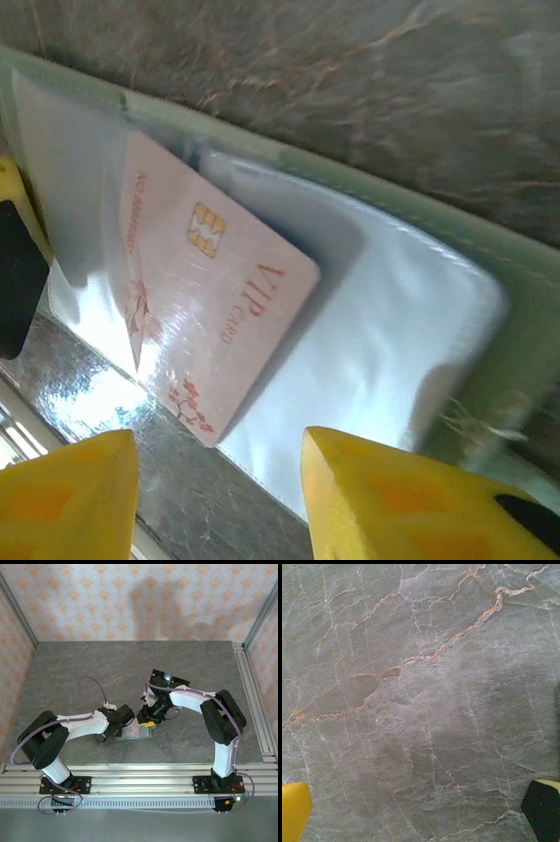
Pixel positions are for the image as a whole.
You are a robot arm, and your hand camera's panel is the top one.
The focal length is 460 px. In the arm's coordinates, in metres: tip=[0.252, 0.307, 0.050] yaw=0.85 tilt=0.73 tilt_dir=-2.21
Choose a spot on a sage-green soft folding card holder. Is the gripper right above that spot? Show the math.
Sage-green soft folding card holder: at (526, 286)
Where the gripper would land: (293, 378)
Offset right in the image ≈ 0.039 m
Offset up in the image ≈ 0.039 m
Image right, in the arm's axes = (cos(yaw), sin(yaw)) = (cos(0.85), sin(0.85)) = (0.660, 0.751)
Image up, in the arm's axes = (-sin(yaw), cos(yaw)) = (-0.751, 0.660)
Move = offset right * image right + offset up * image up = 0.039 * (0.660, 0.751) + 0.039 * (-0.751, 0.660) = (-0.004, 0.055) m
Target = tip + move = (0.252, 0.307) + (-0.004, 0.055) = (0.248, 0.362) m
Distance to move = sqrt((-0.004)^2 + 0.055^2) = 0.055 m
Lined up (within 0.02 m)? 0.055 >= 0.02, so no
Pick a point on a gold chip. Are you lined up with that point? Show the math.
Gold chip: at (206, 230)
Where the gripper would land: (293, 378)
Offset right in the image ≈ -0.025 m
Offset up in the image ≈ 0.034 m
Image right, in the arm's axes = (cos(yaw), sin(yaw)) = (cos(0.85), sin(0.85)) = (0.660, 0.751)
Image up, in the arm's axes = (-sin(yaw), cos(yaw)) = (-0.751, 0.660)
Move = offset right * image right + offset up * image up = -0.025 * (0.660, 0.751) + 0.034 * (-0.751, 0.660) = (-0.042, 0.004) m
Target = tip + move = (0.252, 0.307) + (-0.042, 0.004) = (0.210, 0.311) m
Distance to move = sqrt((-0.042)^2 + 0.004^2) = 0.042 m
Lined up (within 0.02 m)? 0.042 >= 0.02, so no
